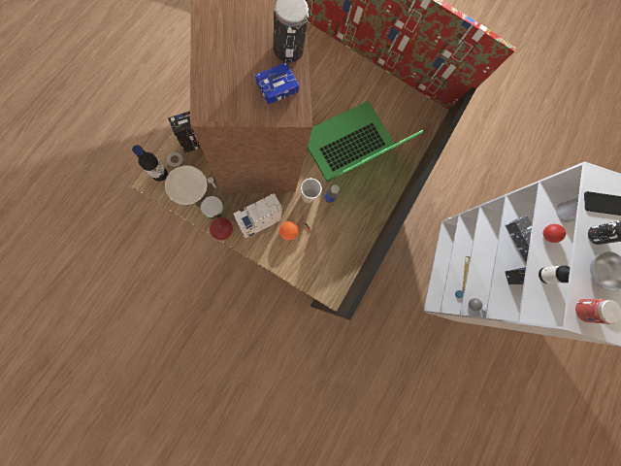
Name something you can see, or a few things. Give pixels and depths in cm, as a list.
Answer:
- box (184, 131): 119.3 cm
- cup (310, 189): 136.6 cm

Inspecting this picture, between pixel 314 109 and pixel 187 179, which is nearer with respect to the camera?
pixel 187 179

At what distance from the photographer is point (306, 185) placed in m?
1.324

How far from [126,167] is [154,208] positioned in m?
0.313

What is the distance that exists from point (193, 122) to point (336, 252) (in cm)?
74.6

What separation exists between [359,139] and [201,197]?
684 millimetres

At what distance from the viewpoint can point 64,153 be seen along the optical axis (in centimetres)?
207.0

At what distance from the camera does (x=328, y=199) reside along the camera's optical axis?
1.338 meters

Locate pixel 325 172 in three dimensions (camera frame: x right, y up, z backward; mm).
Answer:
(61, 247, -1385)

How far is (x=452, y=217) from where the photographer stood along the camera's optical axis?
215.9cm

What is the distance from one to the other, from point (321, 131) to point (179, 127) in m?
0.553

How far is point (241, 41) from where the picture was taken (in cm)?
84.5

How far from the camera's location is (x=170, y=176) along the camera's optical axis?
1290 mm

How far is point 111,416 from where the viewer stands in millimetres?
1860

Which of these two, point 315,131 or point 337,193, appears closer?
point 337,193

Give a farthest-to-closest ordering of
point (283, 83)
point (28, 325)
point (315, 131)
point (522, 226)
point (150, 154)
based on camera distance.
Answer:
point (28, 325) > point (522, 226) > point (315, 131) > point (150, 154) > point (283, 83)

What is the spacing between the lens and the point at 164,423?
1.885 meters

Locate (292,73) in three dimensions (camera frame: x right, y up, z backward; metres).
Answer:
(-0.045, 0.397, -0.847)
